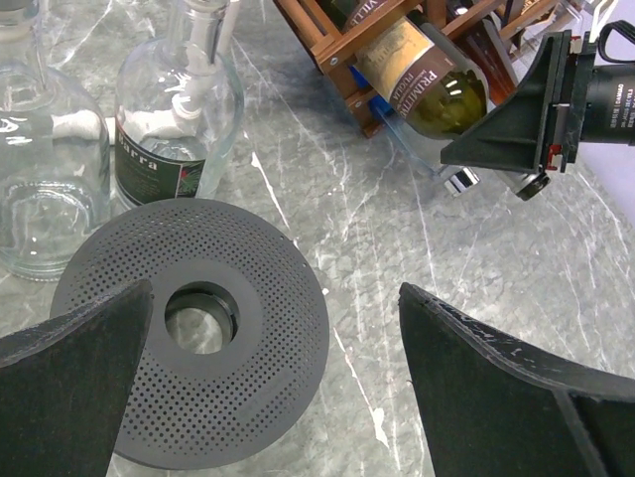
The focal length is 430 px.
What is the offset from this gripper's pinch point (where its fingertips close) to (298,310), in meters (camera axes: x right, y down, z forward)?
(-0.001, 0.039, 0.191)

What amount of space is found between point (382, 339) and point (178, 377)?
0.223m

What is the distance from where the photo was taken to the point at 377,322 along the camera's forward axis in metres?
0.444

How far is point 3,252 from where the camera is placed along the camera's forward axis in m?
0.293

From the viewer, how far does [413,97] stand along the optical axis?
0.372m

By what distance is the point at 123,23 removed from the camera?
1.617 ft

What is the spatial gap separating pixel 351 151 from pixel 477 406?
479 mm

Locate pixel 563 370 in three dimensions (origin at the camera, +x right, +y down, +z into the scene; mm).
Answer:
(44, 24, 79)

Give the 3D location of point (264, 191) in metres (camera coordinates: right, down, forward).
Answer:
(-0.058, -0.051, 0.463)

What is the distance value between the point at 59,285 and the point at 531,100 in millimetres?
366

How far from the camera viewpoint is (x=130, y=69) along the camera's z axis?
28.2 cm

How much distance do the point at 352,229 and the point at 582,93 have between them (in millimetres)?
247

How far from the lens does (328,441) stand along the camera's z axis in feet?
1.207

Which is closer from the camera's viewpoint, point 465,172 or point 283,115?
point 465,172

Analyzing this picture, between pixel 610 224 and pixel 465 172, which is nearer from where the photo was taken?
pixel 465 172

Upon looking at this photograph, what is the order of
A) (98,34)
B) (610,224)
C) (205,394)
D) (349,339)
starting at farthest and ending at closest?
(610,224) → (98,34) → (349,339) → (205,394)

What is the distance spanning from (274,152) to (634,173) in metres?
0.651

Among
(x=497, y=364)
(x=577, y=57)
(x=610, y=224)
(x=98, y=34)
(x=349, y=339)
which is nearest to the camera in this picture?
(x=497, y=364)

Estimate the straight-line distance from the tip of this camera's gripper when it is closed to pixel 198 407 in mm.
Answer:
171

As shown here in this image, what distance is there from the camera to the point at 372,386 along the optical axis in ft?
1.341

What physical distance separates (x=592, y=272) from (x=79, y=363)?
2.276ft

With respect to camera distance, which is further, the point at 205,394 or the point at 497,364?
the point at 205,394

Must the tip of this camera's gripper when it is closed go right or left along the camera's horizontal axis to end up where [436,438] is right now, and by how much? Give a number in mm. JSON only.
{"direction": "right", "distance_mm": 46}

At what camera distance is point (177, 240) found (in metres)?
0.325

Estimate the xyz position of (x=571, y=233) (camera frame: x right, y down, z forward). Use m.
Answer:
(0.375, -0.008, 0.652)

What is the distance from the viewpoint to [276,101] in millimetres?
533

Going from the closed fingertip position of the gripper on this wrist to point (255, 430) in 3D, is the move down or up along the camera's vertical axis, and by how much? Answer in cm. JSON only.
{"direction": "down", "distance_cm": 11.1}
